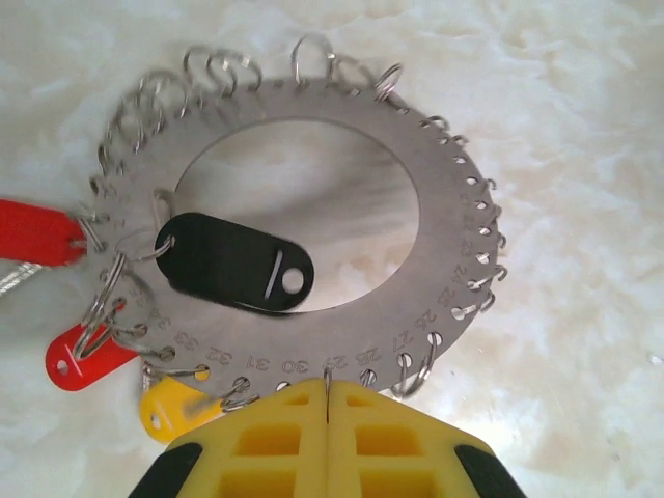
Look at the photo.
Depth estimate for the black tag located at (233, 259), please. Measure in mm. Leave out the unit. 144
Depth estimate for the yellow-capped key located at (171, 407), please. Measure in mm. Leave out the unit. 153
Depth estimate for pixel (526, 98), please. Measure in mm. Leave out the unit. 210
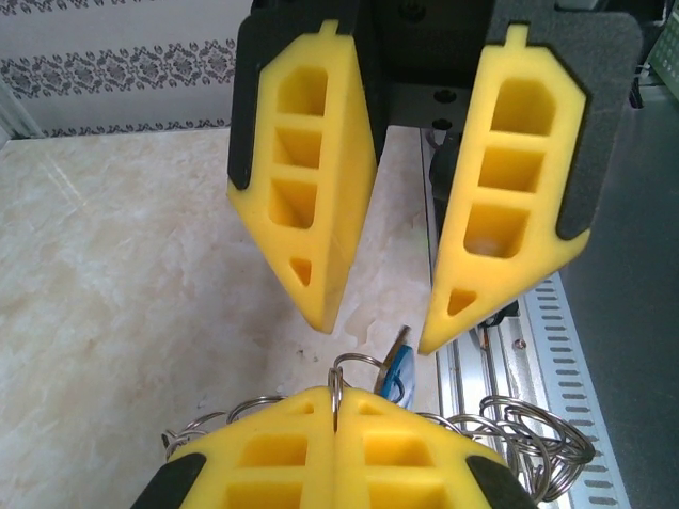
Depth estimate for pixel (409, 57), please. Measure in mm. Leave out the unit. 117
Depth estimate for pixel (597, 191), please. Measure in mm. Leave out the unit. 77
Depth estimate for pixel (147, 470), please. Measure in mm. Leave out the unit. 353
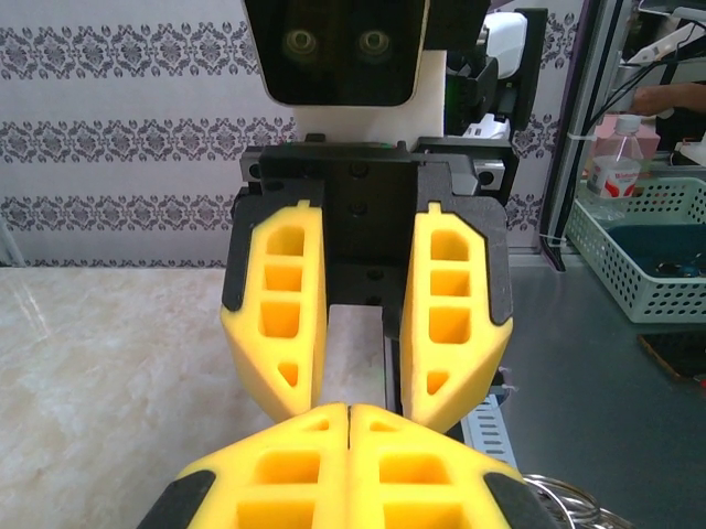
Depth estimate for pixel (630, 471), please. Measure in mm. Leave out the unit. 425
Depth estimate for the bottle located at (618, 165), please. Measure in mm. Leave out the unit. 671
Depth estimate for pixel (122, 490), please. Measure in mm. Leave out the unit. 424
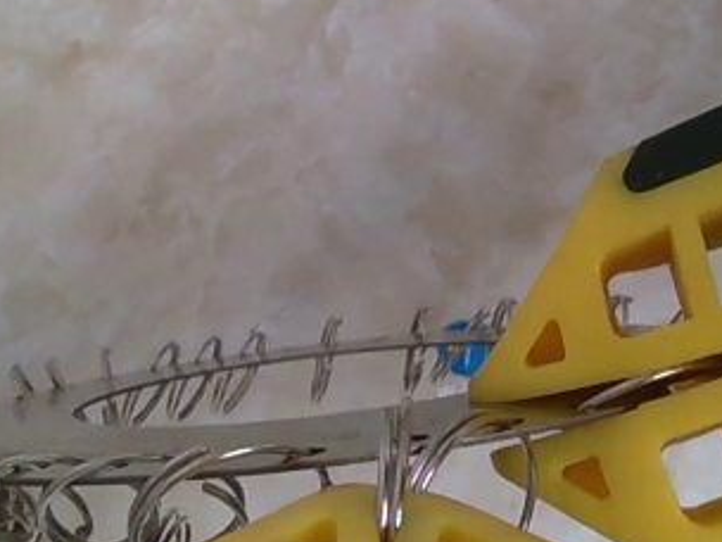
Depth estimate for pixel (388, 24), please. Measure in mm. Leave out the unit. 429
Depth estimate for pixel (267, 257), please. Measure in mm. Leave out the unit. 375
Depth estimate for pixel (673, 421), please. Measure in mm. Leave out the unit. 106
